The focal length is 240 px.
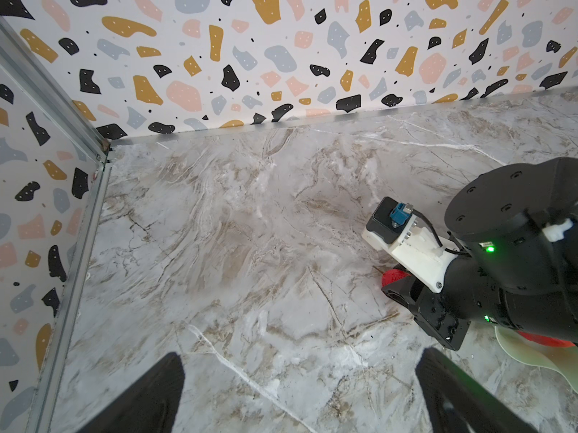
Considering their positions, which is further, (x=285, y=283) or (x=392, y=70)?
(x=392, y=70)

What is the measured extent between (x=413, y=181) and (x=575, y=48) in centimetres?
47.7

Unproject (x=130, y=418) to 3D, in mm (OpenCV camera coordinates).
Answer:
(-42, 51, 65)

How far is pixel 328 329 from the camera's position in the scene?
0.32 meters

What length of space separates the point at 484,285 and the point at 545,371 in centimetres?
22.2

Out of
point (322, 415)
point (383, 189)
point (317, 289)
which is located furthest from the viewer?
point (383, 189)

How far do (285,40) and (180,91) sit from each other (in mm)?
211

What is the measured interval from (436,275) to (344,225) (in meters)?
0.18

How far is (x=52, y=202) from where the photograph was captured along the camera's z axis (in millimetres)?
418

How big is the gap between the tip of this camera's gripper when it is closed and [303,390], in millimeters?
241

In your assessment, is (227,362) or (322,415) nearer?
(322,415)

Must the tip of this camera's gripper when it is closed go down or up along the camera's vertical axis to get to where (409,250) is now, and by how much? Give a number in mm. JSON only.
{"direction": "up", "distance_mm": 22}

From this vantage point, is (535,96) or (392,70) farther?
(535,96)

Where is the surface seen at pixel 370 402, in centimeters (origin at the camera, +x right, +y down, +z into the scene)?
(9.8, 20.6, 27.6)

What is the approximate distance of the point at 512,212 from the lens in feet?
0.42

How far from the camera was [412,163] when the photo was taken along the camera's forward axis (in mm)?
451

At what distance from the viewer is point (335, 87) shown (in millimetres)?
505

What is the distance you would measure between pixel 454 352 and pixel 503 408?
12.10 inches

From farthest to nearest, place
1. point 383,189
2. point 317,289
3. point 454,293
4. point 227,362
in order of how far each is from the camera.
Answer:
point 383,189
point 317,289
point 227,362
point 454,293

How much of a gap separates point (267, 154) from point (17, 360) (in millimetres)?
450

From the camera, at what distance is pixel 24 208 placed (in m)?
0.38

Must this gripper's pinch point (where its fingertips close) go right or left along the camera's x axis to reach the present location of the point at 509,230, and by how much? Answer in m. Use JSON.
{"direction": "right", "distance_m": 0.120}

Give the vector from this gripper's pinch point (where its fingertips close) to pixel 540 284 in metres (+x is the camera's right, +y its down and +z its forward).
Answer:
(0.148, -0.016, 0.045)

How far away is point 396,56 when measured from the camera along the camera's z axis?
1.537ft

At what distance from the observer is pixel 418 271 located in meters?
0.23

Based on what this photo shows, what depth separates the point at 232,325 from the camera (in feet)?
1.07

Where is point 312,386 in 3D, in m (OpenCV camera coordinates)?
(0.030, 0.193, 0.287)
